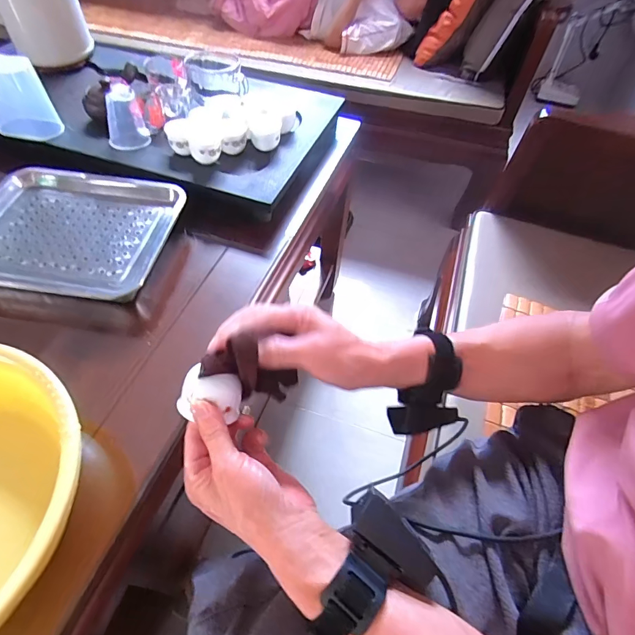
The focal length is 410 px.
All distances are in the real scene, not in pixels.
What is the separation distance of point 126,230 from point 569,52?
2.23 m

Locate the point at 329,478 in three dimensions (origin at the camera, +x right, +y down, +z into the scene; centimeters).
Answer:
(2.5, 37.2, 93.8)

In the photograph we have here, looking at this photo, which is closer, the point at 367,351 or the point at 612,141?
the point at 367,351

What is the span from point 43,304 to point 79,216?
14.6 centimetres

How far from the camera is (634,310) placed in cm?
30.7

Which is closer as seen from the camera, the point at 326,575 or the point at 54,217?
the point at 326,575

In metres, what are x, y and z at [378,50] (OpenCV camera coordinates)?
(0.189, -0.850, 1.316)

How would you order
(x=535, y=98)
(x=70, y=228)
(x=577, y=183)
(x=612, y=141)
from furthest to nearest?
(x=535, y=98) → (x=577, y=183) → (x=612, y=141) → (x=70, y=228)

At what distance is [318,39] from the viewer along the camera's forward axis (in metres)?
1.39

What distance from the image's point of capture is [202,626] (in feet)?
1.00

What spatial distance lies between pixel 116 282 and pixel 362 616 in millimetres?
465

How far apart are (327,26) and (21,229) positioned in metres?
1.25

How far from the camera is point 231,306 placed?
0.59 m

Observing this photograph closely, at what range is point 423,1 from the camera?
142.0 cm

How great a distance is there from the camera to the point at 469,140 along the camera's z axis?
50.16 inches

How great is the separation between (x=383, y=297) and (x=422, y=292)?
0.12 metres

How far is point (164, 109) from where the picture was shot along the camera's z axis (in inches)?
28.57

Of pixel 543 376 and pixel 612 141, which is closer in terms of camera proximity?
pixel 543 376

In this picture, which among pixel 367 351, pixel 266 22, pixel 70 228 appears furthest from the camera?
pixel 266 22

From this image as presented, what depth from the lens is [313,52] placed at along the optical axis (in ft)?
4.30

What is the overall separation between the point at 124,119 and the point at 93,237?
0.23 m

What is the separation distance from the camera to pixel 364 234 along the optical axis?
144.6cm

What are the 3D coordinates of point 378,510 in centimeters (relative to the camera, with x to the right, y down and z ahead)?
(4.6, 14.7, 31.1)
